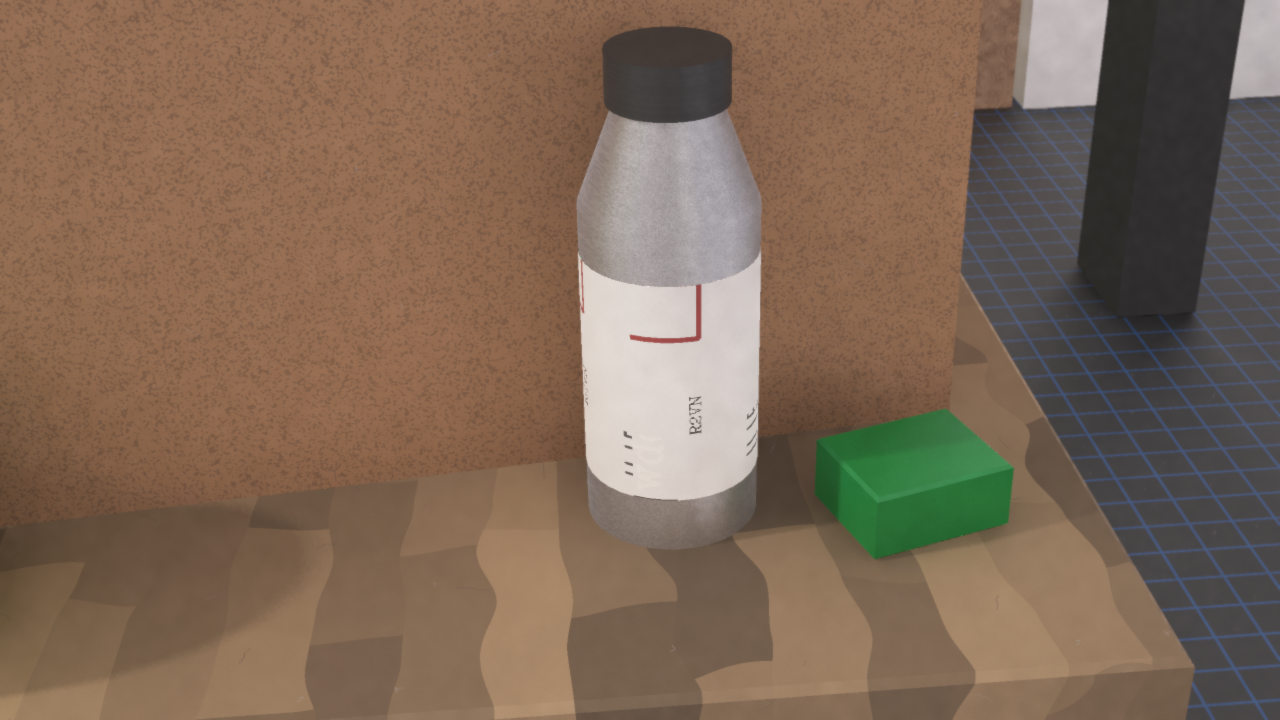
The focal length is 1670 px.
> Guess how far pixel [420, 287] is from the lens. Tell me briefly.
Roughly 43.1 cm.
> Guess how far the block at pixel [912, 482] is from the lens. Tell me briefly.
Roughly 41.6 cm.
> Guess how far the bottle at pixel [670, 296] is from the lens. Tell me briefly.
Roughly 39.1 cm.
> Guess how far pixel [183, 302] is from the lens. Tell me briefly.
Roughly 42.0 cm.
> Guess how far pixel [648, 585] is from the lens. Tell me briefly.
Roughly 41.2 cm.
